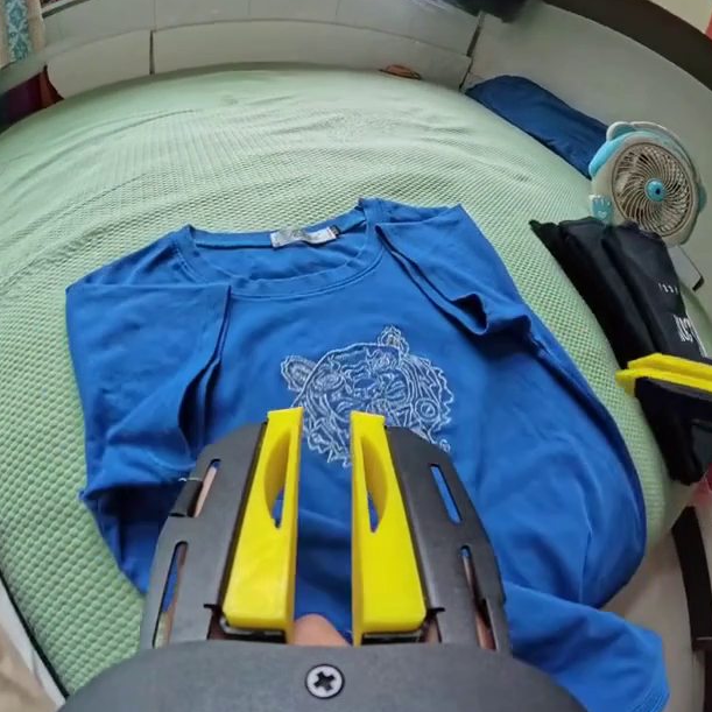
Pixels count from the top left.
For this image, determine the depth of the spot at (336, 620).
17.4 centimetres.
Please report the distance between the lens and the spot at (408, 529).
7.4 centimetres.
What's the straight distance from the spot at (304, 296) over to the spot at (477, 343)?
18.6 centimetres.
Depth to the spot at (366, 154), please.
55.3 centimetres.
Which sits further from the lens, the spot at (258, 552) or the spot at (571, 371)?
The spot at (571, 371).
